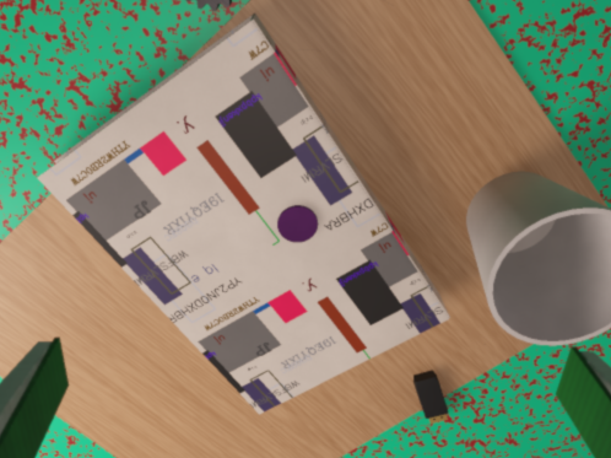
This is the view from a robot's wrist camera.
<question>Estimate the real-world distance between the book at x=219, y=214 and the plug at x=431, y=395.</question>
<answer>My estimate is 22.8 cm.</answer>
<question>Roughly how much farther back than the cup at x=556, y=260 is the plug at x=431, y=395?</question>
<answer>It's 7.1 cm deeper.</answer>
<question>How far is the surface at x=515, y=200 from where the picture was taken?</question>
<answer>The surface at x=515, y=200 sits about 32.8 cm away.</answer>
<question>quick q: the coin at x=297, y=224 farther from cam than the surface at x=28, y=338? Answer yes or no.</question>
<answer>No.</answer>
